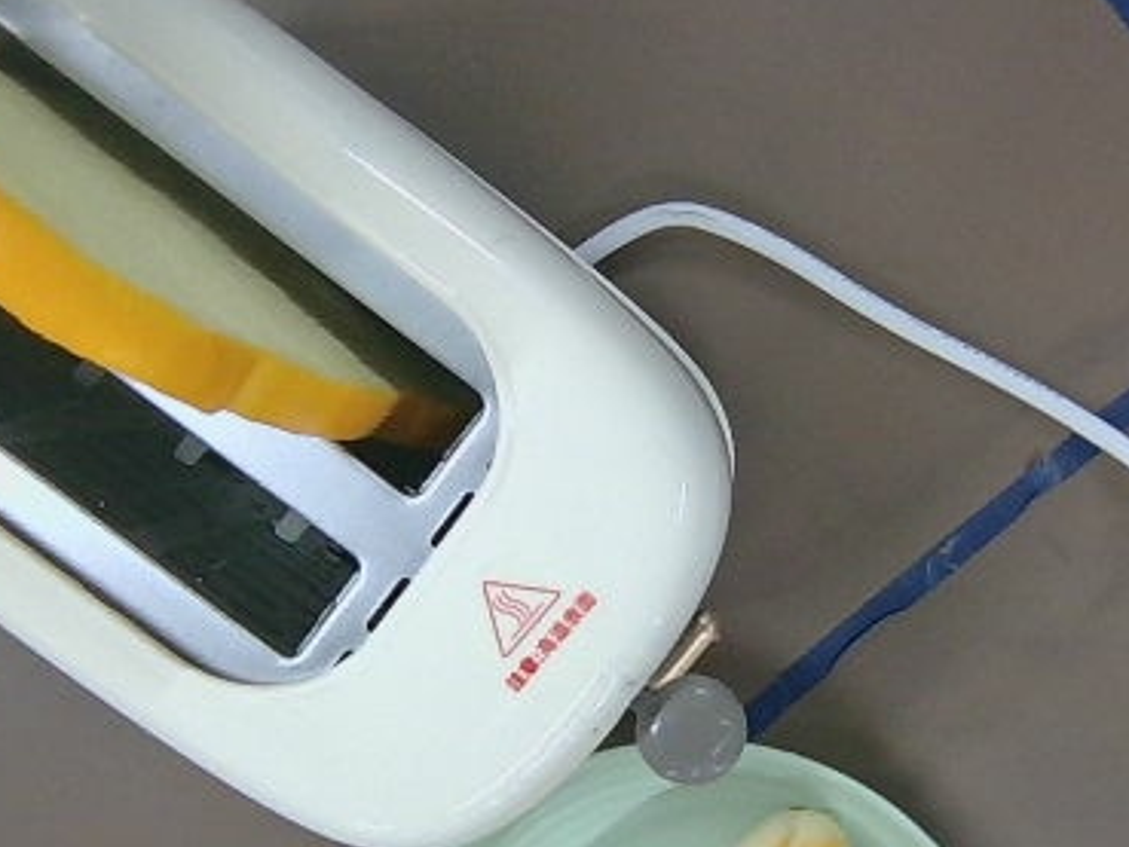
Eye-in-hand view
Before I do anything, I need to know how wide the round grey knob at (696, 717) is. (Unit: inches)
Around 0.9 inches, I'd say.
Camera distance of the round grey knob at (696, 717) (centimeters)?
30.3 centimeters, roughly.
